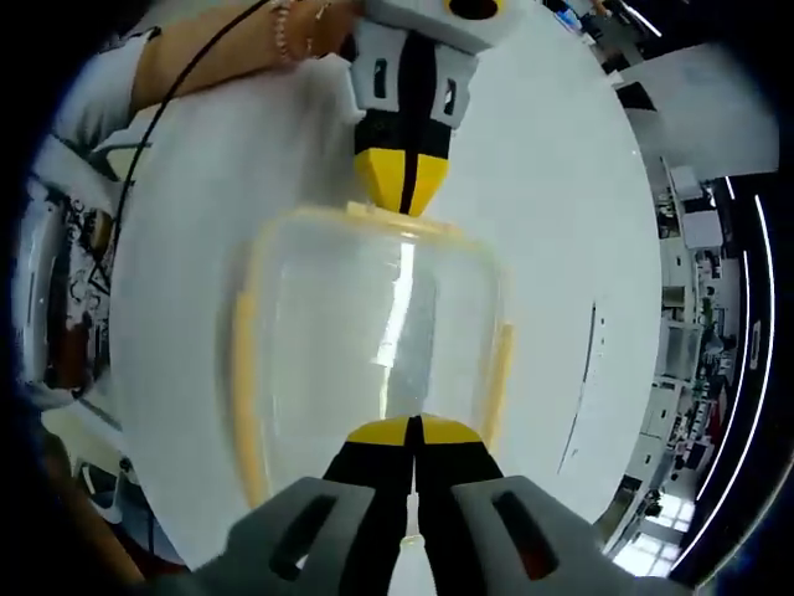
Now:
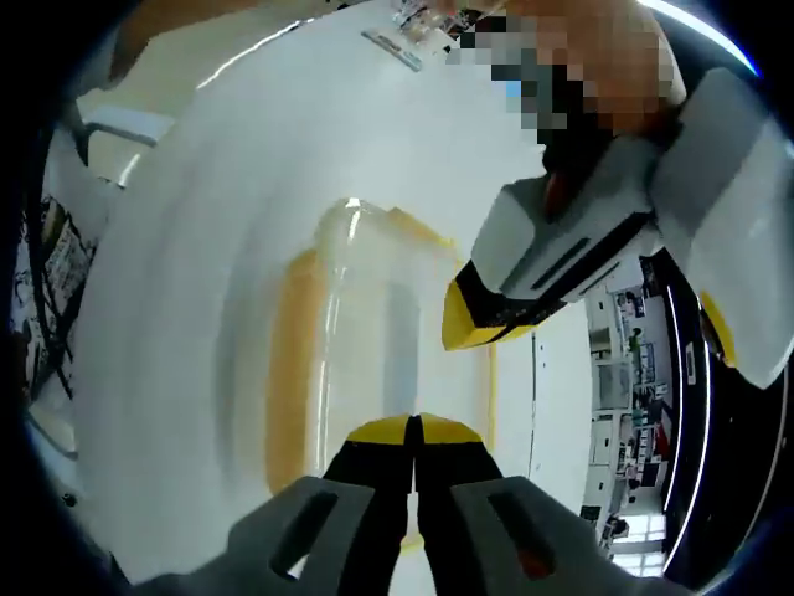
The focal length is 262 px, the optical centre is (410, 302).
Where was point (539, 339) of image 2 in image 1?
[599, 311]
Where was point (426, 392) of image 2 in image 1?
[440, 385]
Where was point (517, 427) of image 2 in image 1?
[557, 413]
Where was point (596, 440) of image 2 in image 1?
[653, 408]
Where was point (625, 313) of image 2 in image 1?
[702, 270]
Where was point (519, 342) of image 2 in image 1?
[575, 315]
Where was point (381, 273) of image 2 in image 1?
[387, 253]
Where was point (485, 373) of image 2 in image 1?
[523, 357]
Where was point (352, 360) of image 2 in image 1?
[349, 357]
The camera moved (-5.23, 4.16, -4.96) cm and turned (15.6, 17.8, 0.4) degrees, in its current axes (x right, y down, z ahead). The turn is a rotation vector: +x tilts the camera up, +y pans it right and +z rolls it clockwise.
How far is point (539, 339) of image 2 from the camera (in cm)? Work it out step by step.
Match in image 1: (599, 311)
Lens distortion: too large to triangulate
Depth ≈ 44.6 cm
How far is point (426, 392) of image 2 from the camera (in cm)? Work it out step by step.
Match in image 1: (440, 385)
Lens distortion: small
Without the rotation = (440, 385) rotated by (-15.6, -17.8, -0.4) degrees = (357, 476)
Parallax in y = 476 − 392 = 84 px
Pixels from centre = 476 − 302 = 174 px
Depth = (focal length × move down − pixels from centre × move ahead) ÷ parallax = (262 × 4.16 − 174 × (-4.96)) ÷ 84 = (1089.92 − (-863.04)) ÷ 84 = 1952.96 ÷ 84 = 23.2 cm
